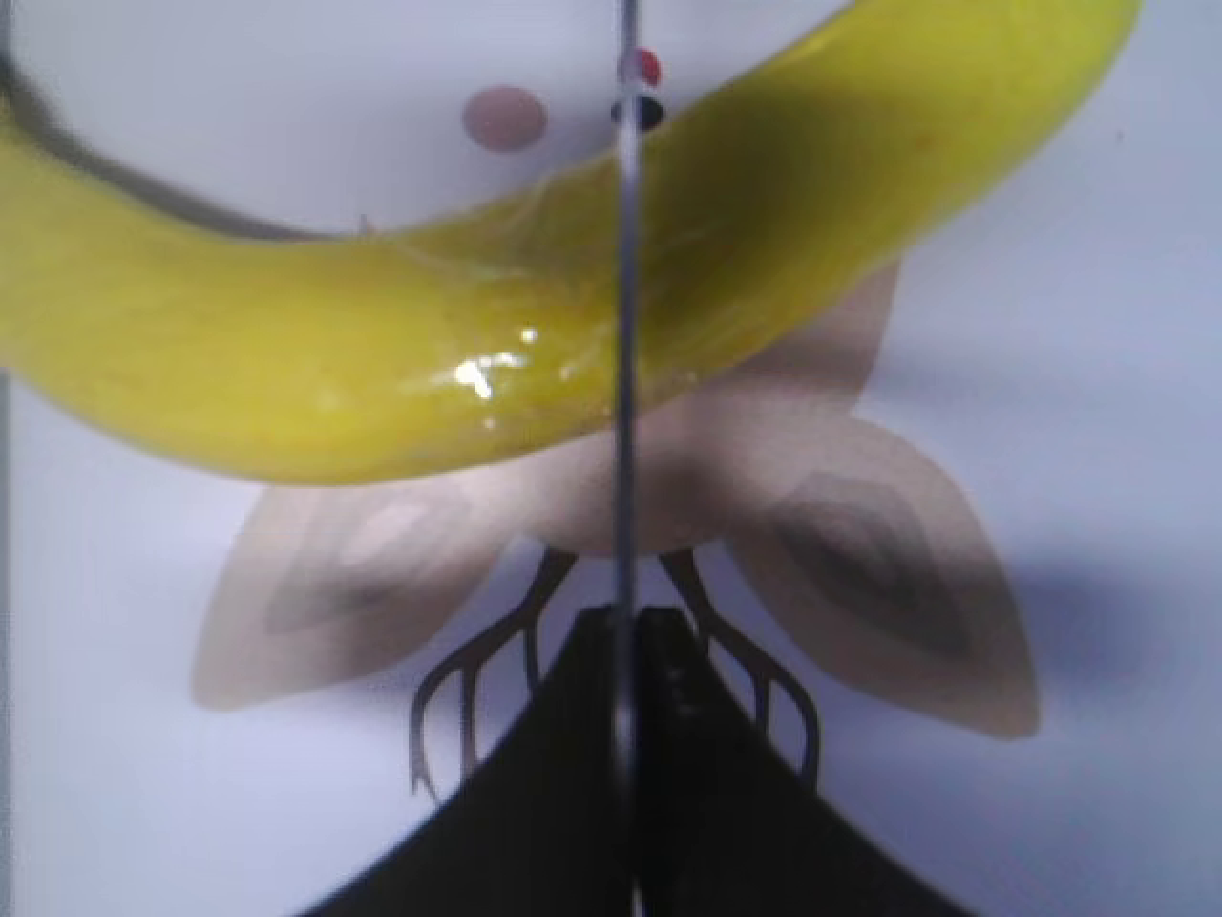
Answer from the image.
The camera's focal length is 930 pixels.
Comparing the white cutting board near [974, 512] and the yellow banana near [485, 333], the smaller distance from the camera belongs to the yellow banana.
